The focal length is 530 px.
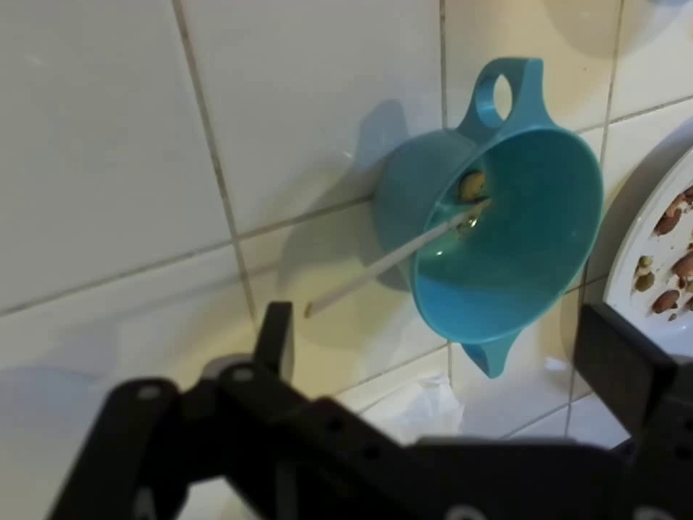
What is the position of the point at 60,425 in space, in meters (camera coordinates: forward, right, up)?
(0.223, -0.122, -0.070)

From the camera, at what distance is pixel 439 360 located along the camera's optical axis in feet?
1.07

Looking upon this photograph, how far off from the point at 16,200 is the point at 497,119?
0.18m

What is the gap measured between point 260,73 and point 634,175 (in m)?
0.25

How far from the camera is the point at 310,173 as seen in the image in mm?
235

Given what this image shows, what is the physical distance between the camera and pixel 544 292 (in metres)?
0.25

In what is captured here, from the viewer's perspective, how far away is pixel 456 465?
0.289 feet

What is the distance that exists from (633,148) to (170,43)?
0.27 m

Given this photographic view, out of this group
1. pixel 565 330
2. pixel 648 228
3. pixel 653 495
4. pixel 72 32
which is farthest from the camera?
pixel 565 330

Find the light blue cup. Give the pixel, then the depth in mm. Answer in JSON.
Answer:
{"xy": [509, 231], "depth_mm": 268}

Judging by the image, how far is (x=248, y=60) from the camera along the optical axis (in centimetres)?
20.3

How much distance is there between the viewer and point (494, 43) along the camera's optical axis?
24.9 cm

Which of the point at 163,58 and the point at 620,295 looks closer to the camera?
the point at 163,58

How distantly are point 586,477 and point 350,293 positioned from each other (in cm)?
19.0

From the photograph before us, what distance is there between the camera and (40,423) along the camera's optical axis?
0.22 m

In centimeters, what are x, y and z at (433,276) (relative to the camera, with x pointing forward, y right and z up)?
(26.6, 4.4, -0.9)

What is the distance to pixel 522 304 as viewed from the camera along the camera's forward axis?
251 millimetres

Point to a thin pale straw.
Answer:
[378,269]

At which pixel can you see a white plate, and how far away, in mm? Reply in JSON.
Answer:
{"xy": [627, 285], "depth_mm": 354}

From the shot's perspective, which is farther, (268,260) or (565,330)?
(565,330)
